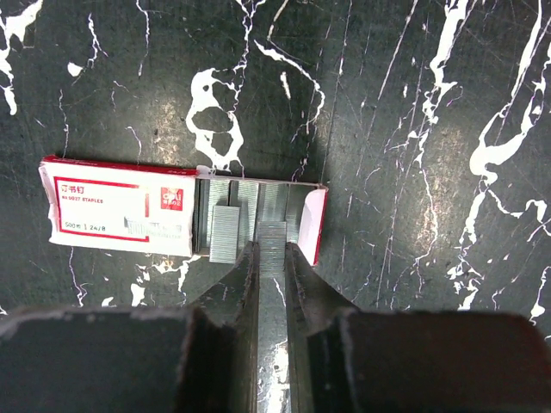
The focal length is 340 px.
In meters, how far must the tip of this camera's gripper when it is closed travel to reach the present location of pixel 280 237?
0.011

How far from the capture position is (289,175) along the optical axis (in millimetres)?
158

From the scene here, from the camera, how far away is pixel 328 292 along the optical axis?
0.300 ft

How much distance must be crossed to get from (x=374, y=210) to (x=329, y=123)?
4.7 cm

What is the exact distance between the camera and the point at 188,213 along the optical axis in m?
0.153

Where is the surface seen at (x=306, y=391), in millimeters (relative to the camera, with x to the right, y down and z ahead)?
(5, 35, 65)

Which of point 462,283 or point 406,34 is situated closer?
point 406,34

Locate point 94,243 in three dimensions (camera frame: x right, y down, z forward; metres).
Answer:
(-0.086, 0.016, 0.157)

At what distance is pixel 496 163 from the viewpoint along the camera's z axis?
155 mm

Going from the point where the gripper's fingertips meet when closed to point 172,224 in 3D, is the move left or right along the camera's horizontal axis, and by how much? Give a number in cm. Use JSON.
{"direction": "left", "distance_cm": 4.7}

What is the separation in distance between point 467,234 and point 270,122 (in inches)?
4.38

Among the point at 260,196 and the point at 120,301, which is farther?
the point at 120,301

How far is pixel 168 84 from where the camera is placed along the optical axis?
14.5cm

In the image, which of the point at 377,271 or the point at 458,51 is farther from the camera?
the point at 377,271

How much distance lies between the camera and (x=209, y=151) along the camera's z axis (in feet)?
0.505

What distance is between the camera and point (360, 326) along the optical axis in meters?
0.034

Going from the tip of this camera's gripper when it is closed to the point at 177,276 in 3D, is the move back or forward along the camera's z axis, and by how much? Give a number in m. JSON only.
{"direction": "forward", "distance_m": 0.025}

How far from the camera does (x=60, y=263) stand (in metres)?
0.171

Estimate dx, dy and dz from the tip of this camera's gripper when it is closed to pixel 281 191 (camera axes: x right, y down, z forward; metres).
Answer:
(0.003, -0.028, 0.008)

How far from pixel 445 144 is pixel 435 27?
4.9 cm

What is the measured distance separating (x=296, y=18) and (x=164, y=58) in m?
0.058

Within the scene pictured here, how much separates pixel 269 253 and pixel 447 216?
8.8cm

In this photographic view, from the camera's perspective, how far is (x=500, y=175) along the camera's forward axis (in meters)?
0.157

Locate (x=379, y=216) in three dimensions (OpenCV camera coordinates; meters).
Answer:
(0.049, 0.003, 0.164)

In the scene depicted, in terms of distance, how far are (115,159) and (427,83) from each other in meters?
0.144
